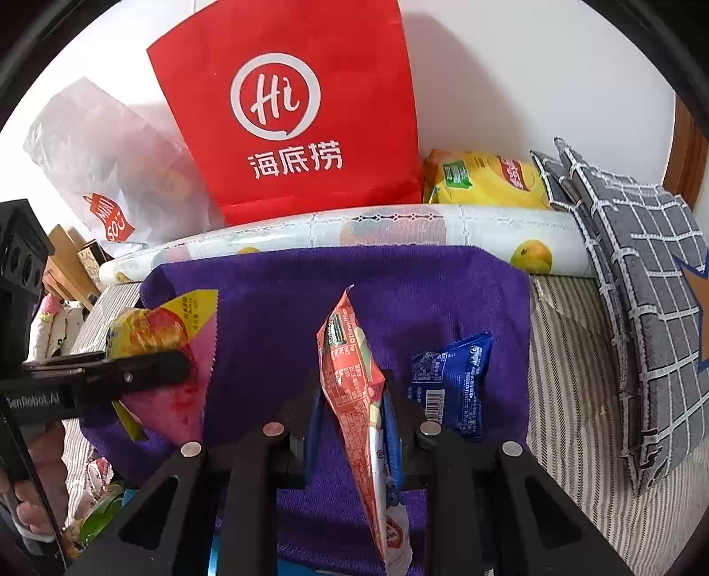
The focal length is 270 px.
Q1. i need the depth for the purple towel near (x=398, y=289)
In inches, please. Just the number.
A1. 8.1

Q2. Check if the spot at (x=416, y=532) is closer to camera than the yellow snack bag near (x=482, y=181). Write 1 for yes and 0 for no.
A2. 1

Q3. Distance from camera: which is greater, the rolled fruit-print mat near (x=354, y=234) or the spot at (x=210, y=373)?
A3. rolled fruit-print mat near (x=354, y=234)

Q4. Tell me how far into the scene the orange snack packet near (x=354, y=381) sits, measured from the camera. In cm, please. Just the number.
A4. 10.5

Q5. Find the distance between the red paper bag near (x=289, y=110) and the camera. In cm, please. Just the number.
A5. 17.6

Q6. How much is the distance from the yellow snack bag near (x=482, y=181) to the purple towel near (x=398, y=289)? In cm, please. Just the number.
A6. 14.5

